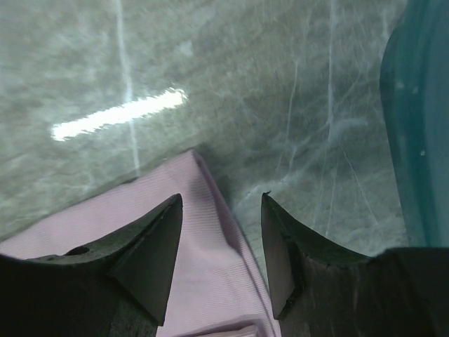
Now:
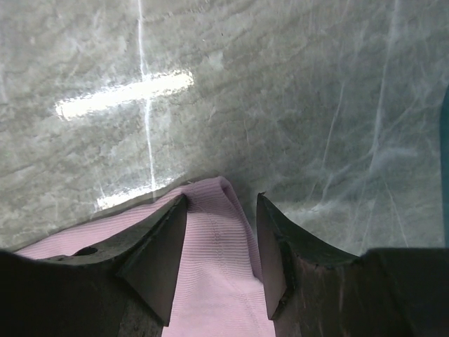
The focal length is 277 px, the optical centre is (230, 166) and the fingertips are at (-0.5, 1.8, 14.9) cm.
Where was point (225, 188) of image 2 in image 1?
[198, 162]
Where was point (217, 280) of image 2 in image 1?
[197, 253]
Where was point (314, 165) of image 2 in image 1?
[279, 138]
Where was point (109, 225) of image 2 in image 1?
[94, 205]
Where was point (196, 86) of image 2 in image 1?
[170, 71]
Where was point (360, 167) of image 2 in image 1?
[320, 138]
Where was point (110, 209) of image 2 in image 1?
[96, 190]
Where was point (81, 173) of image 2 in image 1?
[71, 158]
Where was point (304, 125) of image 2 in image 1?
[267, 102]
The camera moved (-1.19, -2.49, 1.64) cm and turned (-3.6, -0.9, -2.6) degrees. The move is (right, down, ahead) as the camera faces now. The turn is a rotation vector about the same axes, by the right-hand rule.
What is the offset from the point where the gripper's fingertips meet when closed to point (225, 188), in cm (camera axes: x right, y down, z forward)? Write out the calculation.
Same point in image 1: (198, 162)
Lens distortion: small
Corrected for the turn = (198, 162) rotated by (3.6, 0.9, 2.6) degrees = (203, 143)
Parallax in y = 143 - 188 = -45 px
Pixels from centre = 143 - 166 = -23 px
Depth = (focal length × move down - pixels from centre × move ahead) / parallax = (277 × (-2.49) - (-23) × 1.64) / (-45) = (-689.73 - (-37.72)) / (-45) = -652.01 / (-45) = 14.5 cm
Right of the camera = (x - centre x) × depth / focal length = (225 - 230) × 14.5 / 277 = -0.3 cm
Down from the camera = (y - centre y) × depth / focal length = (188 - 166) × 14.5 / 277 = 1.2 cm
From the fingertips = (right, down, depth) - fingertips = (-0.3, 1.2, 14.5) - (-0.5, 1.8, 14.9) = (0.2, -0.6, -0.4) cm
Between the fingers? yes
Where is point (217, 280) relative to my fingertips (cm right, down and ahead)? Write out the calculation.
Same point in image 1: (197, 253)
Lens distortion: small
Corrected for the turn = (197, 253) rotated by (3.6, 0.9, 2.6) degrees = (198, 233)
Parallax in y = 233 - 280 = -47 px
Pixels from centre = 233 - 166 = 67 px
Depth = (focal length × move down - pixels from centre × move ahead) / parallax = (277 × (-2.49) - 67 × 1.64) / (-47) = (-689.73 - 109.88) / (-47) = -799.61 / (-47) = 17.0 cm
Right of the camera = (x - centre x) × depth / focal length = (217 - 230) × 17.0 / 277 = -0.8 cm
Down from the camera = (y - centre y) × depth / focal length = (280 - 166) × 17.0 / 277 = 7.0 cm
From the fingertips = (right, down, depth) - fingertips = (-0.8, 7.0, 17.0) - (-0.5, 1.8, 14.9) = (-0.3, 5.2, 2.1) cm
Between the fingers? no
